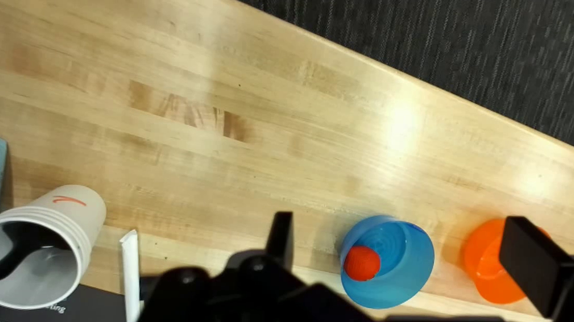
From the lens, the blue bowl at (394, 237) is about 495 millimeters away.
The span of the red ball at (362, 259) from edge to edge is 43 millimeters.
